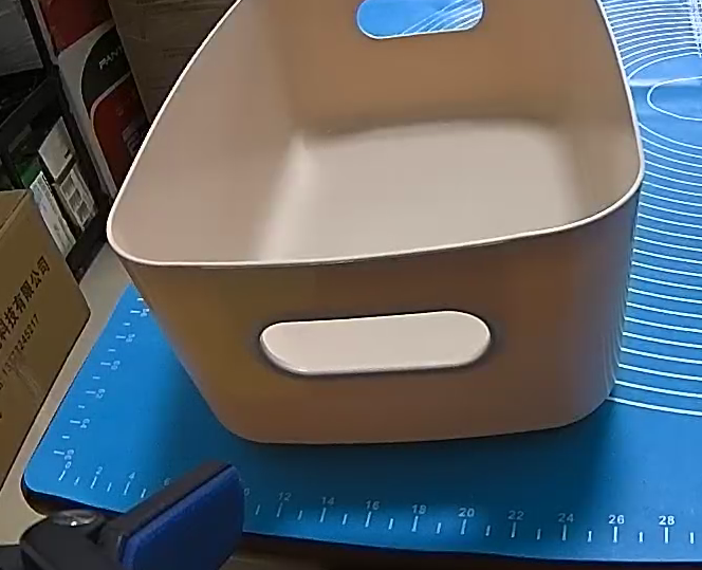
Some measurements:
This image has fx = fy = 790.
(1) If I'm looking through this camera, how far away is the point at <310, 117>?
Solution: Approx. 526 mm
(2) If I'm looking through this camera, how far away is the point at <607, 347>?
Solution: Approx. 285 mm
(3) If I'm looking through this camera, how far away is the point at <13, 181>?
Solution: Approx. 1107 mm
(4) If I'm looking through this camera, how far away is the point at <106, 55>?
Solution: Approx. 1244 mm
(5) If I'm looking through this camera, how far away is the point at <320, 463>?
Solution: Approx. 337 mm
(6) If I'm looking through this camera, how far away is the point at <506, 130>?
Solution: Approx. 495 mm
